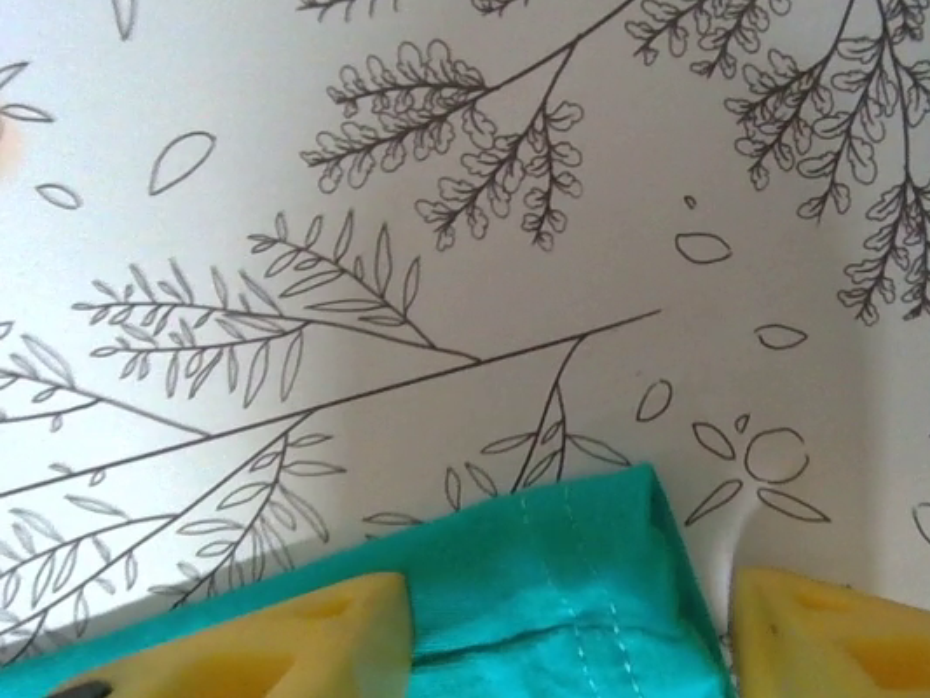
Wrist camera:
Lining the jaws up with the teal fabric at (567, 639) requires a translation of 0.1 cm left and 0.4 cm down.
